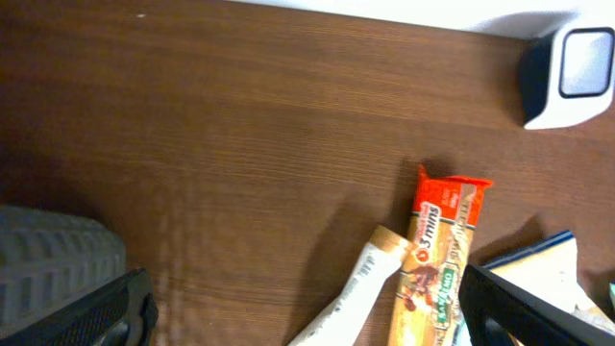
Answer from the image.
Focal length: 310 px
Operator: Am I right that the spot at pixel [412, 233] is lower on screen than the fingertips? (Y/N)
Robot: N.
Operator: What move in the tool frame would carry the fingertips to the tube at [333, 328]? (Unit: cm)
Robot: 3.1 cm right, 26.0 cm down and 18.4 cm forward.
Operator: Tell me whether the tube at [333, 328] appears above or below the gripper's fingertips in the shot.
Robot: Below.
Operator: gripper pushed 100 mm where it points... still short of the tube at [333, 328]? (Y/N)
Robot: Y.
